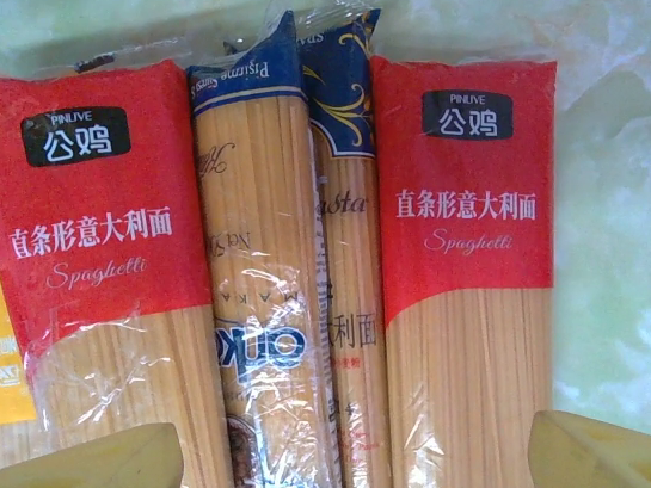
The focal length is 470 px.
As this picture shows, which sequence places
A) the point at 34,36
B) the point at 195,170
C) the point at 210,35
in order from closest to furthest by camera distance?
the point at 195,170
the point at 210,35
the point at 34,36

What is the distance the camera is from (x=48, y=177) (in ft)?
0.609

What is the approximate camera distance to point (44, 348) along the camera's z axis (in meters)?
0.182

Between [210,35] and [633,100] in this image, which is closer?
[633,100]

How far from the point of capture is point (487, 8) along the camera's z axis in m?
0.230

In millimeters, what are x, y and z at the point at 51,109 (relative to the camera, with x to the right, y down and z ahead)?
(-107, -53, 187)

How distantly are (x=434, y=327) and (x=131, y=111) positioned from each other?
15.2 centimetres

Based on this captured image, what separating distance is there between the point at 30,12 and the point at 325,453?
0.975 ft

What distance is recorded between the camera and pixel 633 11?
8.53 inches

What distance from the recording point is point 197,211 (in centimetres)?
19.8

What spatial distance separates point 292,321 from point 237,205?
52 millimetres

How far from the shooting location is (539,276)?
199 millimetres

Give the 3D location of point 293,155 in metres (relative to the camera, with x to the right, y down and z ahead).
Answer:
(-0.013, -0.036, 0.191)

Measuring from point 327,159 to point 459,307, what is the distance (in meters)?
0.085

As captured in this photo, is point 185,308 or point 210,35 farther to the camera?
point 210,35

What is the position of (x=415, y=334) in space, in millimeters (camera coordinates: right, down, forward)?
(38, 38, 193)

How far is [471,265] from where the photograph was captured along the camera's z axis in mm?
195

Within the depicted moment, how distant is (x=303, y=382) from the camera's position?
0.189 metres

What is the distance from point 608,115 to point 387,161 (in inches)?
4.44

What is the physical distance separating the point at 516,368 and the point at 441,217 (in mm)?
72

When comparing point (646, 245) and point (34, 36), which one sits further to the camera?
point (34, 36)

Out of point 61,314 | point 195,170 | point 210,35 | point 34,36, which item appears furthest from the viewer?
point 34,36

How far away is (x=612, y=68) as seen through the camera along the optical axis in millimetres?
218
